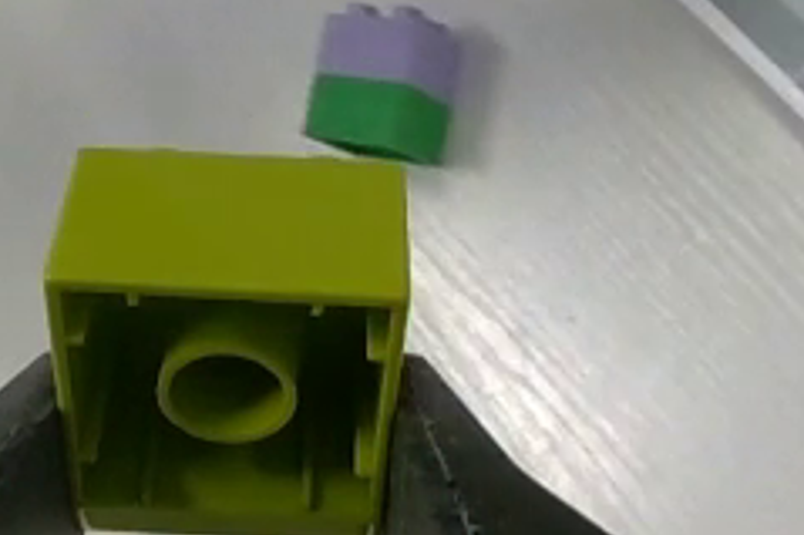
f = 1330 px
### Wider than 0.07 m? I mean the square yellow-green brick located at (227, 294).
Nope

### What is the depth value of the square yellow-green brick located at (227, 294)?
0.114 m

